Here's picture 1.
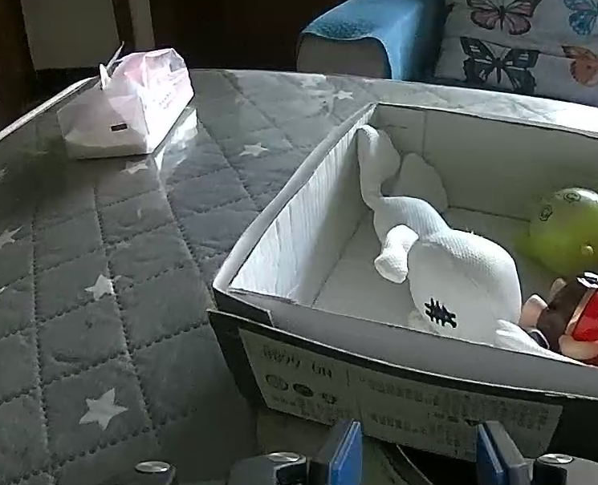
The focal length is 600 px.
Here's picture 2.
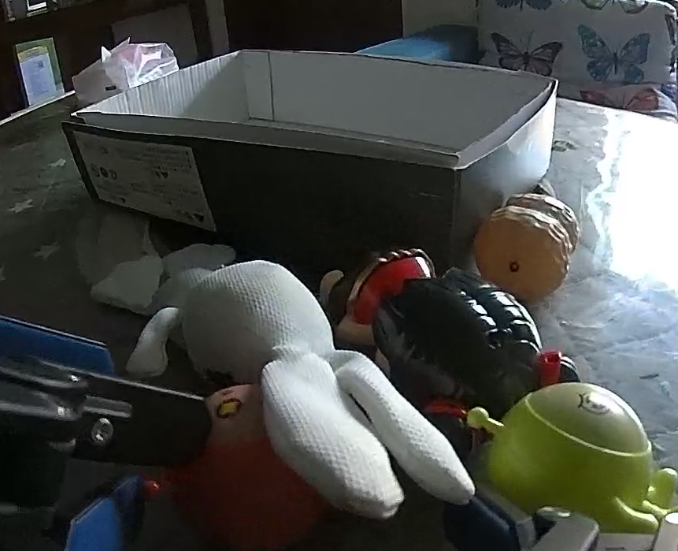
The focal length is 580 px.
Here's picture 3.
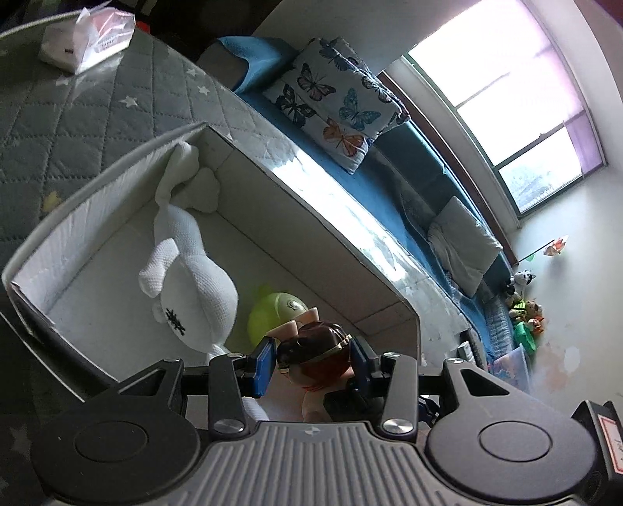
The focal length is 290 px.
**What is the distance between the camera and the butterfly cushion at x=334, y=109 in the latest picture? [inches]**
~48.4 in

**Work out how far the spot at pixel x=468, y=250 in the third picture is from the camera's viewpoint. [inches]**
~68.0 in

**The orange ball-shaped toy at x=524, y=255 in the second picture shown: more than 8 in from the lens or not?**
yes

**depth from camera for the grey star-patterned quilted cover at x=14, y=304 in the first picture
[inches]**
~13.6 in

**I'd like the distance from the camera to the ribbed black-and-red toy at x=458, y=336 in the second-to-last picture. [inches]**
~7.4 in

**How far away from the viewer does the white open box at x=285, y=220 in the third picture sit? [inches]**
~9.5 in

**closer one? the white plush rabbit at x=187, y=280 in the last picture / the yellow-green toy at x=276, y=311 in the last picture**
the white plush rabbit

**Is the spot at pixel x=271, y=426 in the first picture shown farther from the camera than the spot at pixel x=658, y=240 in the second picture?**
no

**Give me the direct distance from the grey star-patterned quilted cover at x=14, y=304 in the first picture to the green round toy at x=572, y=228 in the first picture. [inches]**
~12.9 in

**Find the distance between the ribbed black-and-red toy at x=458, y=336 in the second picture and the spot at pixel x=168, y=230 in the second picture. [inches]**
~9.2 in

